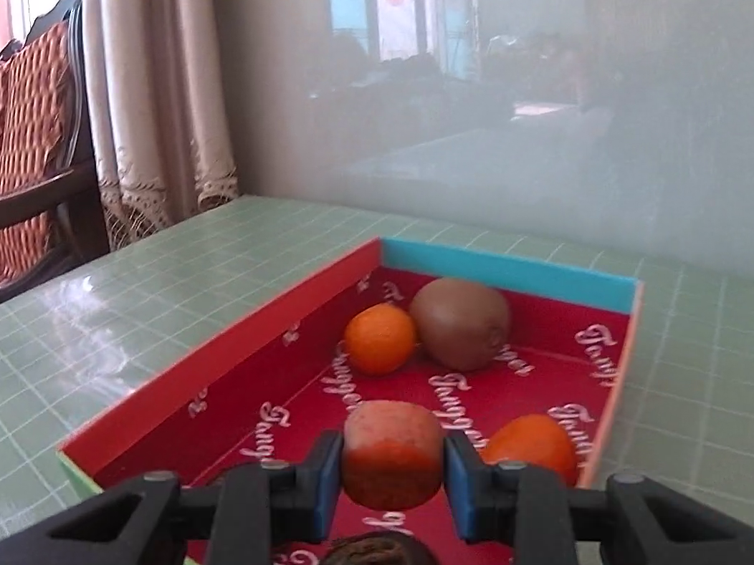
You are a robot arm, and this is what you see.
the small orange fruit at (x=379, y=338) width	3.9cm.
